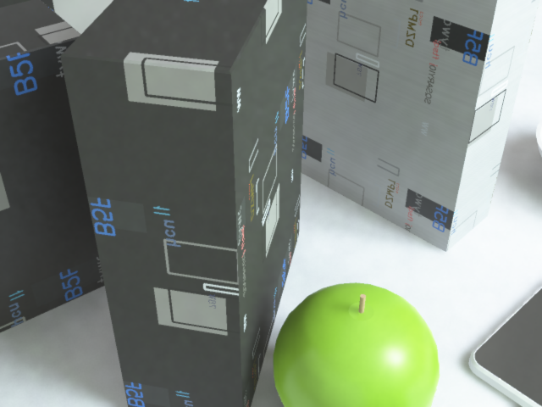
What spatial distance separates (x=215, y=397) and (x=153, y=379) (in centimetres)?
3.2

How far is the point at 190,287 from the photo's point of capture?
1.046 ft

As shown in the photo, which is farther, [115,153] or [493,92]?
[493,92]

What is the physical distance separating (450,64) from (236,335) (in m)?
0.20

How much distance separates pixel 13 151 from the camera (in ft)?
1.23

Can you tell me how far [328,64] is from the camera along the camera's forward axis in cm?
48.5

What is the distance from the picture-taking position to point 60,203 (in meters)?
0.41

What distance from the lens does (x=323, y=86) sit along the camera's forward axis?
1.633 ft

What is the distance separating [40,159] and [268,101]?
13.8 cm

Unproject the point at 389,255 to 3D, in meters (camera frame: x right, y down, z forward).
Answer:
(0.079, 0.035, 0.485)

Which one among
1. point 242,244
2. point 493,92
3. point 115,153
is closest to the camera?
point 115,153

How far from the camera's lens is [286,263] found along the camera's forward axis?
1.499ft

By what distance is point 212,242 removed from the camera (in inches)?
11.79

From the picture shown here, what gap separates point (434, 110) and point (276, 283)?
141mm

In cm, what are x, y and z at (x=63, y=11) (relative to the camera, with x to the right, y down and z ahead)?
(-70.6, -65.1, 247.9)

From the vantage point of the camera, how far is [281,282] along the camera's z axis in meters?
0.45

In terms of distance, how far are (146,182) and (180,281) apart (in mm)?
53

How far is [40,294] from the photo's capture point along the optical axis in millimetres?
433

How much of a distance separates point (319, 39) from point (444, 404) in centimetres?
24.1

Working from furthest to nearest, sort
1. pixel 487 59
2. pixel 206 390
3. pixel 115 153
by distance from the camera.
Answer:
pixel 487 59 → pixel 206 390 → pixel 115 153

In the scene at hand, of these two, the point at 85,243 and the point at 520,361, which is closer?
the point at 520,361

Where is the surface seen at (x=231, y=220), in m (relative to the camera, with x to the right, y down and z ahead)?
(-0.016, 0.007, 0.290)
